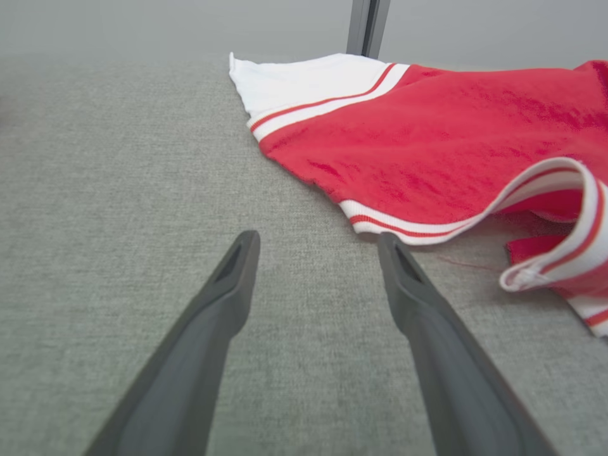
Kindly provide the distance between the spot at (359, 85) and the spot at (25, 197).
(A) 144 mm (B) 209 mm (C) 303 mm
B

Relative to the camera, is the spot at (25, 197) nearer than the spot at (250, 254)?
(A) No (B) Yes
A

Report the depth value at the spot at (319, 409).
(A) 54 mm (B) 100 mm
B

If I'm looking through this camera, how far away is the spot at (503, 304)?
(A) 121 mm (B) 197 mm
A

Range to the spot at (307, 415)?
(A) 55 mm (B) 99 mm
B

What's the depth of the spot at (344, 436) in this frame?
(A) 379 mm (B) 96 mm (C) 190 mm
B

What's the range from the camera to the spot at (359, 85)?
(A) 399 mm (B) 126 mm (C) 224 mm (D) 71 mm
C

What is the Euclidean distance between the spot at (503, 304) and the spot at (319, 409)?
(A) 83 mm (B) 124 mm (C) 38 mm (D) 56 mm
A

